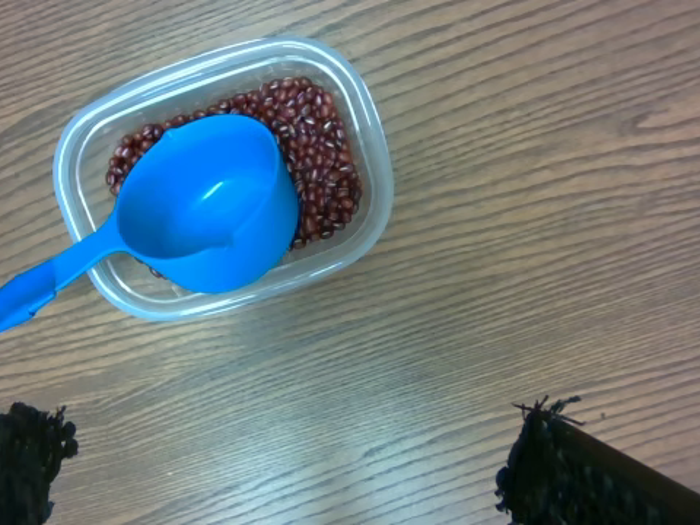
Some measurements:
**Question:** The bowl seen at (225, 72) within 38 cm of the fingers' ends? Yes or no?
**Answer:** Yes.

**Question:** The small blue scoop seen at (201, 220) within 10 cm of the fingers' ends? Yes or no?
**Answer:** No.

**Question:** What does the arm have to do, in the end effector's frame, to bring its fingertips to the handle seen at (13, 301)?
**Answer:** Left 13.3 cm, down 4.0 cm, forward 12.3 cm.

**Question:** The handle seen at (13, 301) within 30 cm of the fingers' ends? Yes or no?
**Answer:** Yes.

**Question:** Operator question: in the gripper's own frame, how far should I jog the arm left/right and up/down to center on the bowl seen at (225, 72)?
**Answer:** Left 3.2 cm, up 5.9 cm.

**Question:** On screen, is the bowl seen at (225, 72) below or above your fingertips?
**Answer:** Above.

